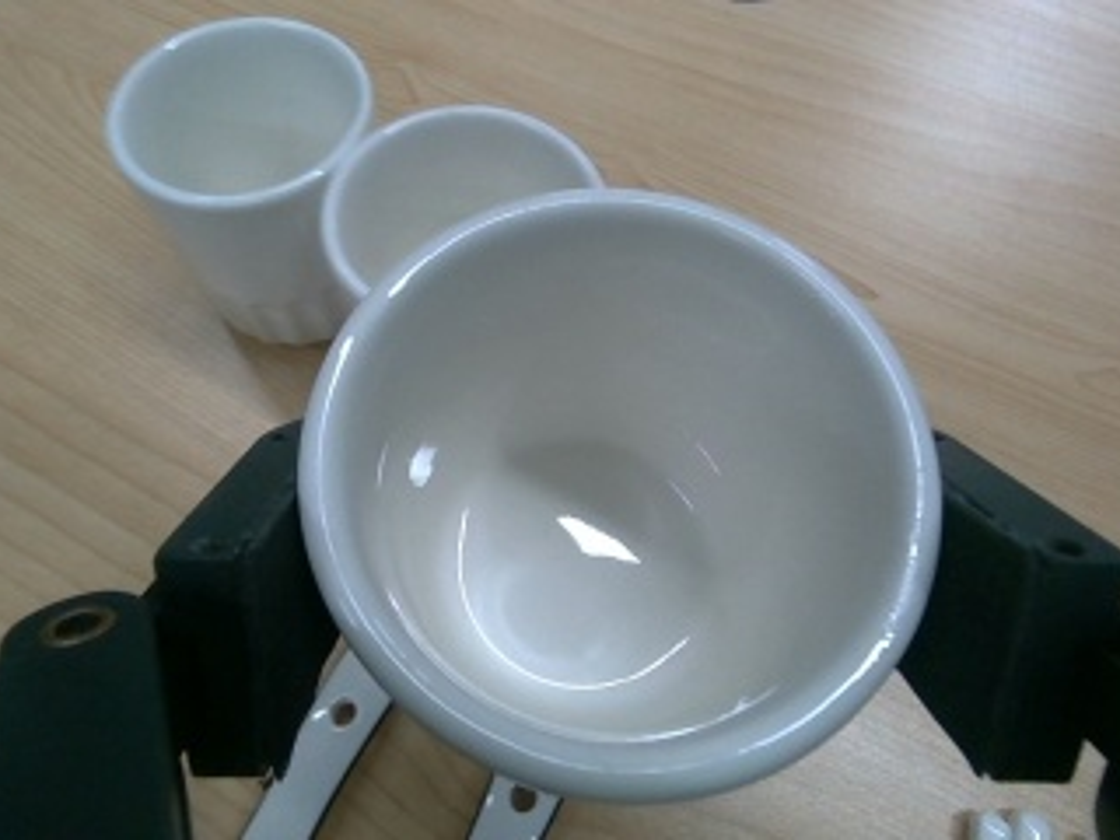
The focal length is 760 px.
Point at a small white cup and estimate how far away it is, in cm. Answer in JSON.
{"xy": [463, 159], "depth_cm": 18.7}
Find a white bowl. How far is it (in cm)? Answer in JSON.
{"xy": [607, 341], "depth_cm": 8.7}
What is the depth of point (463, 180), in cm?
19.1
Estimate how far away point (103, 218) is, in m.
0.249
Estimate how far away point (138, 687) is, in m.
0.057
